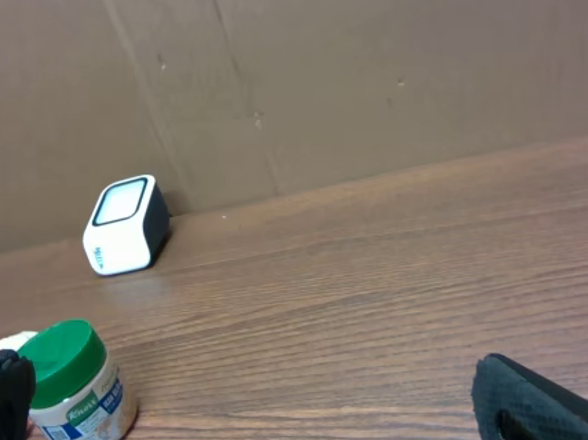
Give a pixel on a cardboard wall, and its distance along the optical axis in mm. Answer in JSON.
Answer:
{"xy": [378, 61], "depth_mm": 550}

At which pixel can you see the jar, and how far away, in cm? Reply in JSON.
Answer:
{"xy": [73, 387], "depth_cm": 29.3}

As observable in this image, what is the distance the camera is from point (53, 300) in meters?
0.564

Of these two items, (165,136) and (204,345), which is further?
(165,136)

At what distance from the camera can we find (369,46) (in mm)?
543

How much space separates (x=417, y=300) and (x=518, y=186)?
0.204 metres

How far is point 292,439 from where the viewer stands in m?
0.296

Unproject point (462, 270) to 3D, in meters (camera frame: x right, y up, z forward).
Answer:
(0.144, -0.043, 0.397)

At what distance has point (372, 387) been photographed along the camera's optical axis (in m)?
0.315

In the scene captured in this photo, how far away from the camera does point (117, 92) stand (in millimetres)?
619

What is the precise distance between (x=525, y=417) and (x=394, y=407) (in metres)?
0.235

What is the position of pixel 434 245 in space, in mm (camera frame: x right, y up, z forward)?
(134, -24, 441)

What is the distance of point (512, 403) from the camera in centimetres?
8.4

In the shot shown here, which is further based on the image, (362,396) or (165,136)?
(165,136)

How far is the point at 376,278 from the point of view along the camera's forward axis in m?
0.420

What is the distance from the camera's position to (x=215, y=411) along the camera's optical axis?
33.2cm

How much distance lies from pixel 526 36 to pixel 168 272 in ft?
1.636

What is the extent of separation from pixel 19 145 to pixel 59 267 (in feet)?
0.724

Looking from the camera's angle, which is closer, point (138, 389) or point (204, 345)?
point (138, 389)
